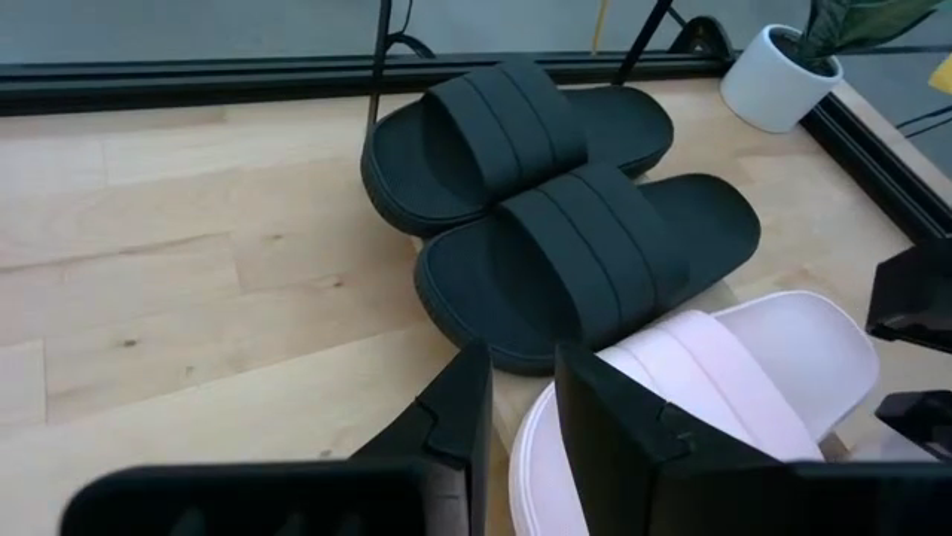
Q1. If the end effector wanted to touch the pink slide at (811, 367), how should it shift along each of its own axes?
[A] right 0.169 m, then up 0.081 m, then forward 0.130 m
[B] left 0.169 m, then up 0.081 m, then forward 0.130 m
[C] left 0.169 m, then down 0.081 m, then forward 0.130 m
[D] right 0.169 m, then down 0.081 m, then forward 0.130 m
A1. [D] right 0.169 m, then down 0.081 m, then forward 0.130 m

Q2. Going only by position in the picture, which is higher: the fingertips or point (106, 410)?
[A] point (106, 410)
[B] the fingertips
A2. [B] the fingertips

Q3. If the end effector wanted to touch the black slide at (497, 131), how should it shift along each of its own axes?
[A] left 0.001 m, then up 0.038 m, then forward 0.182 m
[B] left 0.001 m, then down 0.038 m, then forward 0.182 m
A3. [A] left 0.001 m, then up 0.038 m, then forward 0.182 m

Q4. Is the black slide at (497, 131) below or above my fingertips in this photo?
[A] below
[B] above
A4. [B] above

